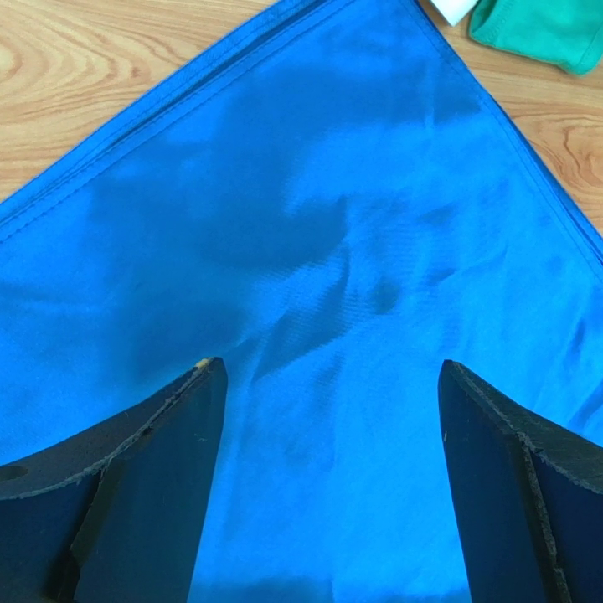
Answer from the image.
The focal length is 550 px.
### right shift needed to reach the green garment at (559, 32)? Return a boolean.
True

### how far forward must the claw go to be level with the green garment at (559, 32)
That'd be 8 inches.

